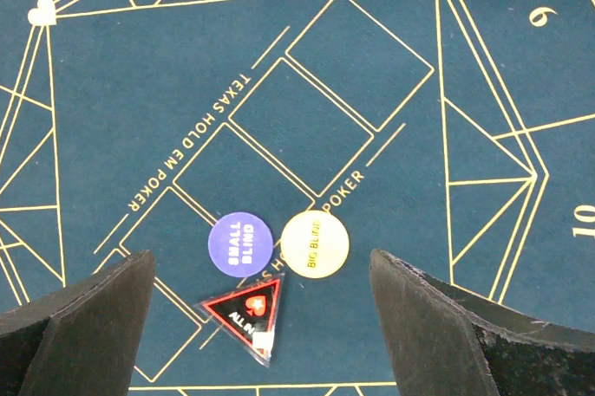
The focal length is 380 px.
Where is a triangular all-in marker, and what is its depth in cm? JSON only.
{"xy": [242, 309], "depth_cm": 27.3}
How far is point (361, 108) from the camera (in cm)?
27.0
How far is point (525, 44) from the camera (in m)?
0.259
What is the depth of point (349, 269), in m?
0.272
